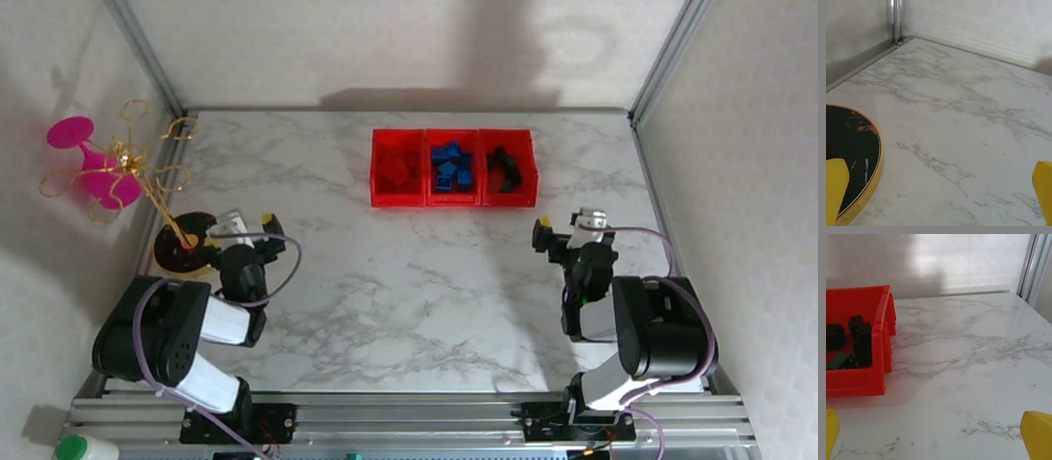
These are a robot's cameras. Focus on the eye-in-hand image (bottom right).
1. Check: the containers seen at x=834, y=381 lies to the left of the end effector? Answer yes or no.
yes
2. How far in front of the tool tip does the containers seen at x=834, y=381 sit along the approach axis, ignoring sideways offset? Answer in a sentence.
Only counting the approach direction, the containers seen at x=834, y=381 is forward of the fingertip plane by 91 mm.
